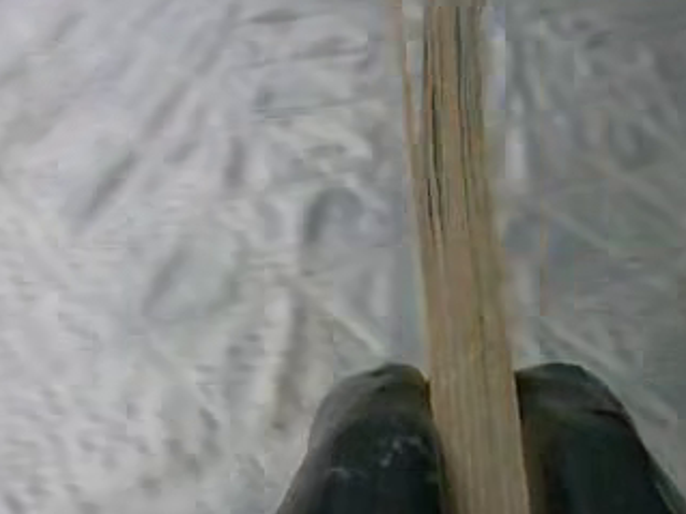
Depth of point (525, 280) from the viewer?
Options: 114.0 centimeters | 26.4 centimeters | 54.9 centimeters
54.9 centimeters
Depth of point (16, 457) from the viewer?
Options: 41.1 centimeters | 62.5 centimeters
41.1 centimeters
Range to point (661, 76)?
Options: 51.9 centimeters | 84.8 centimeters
84.8 centimeters
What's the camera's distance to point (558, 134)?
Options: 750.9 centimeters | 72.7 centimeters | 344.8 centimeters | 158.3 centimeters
72.7 centimeters
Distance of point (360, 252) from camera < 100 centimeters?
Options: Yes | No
Yes
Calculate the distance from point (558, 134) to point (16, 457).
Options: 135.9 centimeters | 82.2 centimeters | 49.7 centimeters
49.7 centimeters
